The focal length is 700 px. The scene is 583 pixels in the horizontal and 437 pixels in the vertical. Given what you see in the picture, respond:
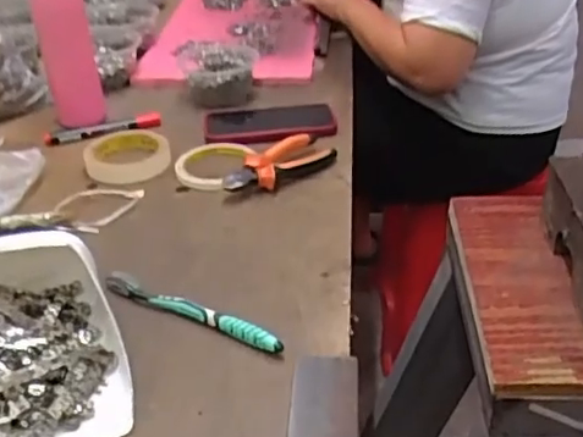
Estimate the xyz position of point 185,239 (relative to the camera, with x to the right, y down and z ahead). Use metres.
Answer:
(-0.105, 0.021, 0.704)

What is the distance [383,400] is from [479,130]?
1.587ft

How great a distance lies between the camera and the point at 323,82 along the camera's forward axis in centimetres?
104.2

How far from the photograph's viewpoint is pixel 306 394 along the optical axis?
1.723ft

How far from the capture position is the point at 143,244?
27.10 inches

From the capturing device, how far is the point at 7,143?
910 millimetres

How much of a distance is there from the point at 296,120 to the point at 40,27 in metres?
0.359

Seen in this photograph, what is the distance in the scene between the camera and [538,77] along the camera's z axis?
1.130m

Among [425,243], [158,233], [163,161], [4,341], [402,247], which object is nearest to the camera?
[4,341]

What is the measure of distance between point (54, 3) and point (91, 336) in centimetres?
51.9

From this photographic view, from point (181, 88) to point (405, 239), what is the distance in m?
0.693

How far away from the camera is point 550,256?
0.714 m

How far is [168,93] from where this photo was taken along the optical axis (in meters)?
1.060

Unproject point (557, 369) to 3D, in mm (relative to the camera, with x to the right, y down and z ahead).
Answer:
(225, 128, 582)

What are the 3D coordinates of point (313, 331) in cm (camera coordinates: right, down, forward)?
(1.8, 9.5, 58.7)

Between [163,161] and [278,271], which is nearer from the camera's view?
[278,271]

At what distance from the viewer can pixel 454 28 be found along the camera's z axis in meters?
1.037

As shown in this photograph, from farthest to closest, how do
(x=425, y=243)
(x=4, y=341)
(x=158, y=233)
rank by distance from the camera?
1. (x=425, y=243)
2. (x=158, y=233)
3. (x=4, y=341)

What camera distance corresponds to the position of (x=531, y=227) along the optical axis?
2.477 ft

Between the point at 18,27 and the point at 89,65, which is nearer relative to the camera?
the point at 89,65

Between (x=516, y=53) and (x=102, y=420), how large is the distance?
0.861 metres

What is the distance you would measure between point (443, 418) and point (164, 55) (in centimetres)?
70.5

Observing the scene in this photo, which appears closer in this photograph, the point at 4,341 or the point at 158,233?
the point at 4,341
